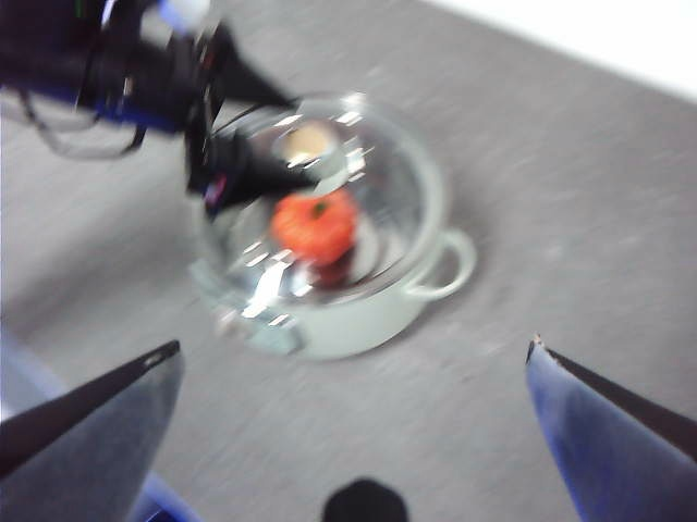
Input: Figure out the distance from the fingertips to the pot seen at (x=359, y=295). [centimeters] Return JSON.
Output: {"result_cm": 25.0}
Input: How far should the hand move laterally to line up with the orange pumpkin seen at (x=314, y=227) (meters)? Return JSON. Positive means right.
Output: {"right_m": -0.039}
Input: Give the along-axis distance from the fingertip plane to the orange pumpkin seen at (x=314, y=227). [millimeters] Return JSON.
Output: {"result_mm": 323}
